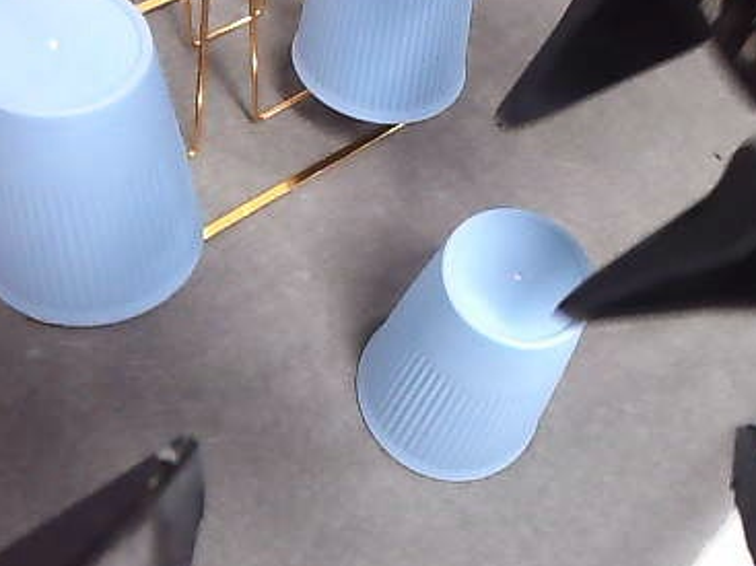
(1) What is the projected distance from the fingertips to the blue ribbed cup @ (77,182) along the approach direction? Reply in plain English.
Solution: In the gripper's forward direction, the gap from the tips to the blue ribbed cup @ (77,182) measures 6.7 inches.
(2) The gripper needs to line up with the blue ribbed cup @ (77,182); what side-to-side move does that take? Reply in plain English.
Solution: The left/right gap between the gripper fingers and the blue ribbed cup @ (77,182) measures 4.8 inches left.
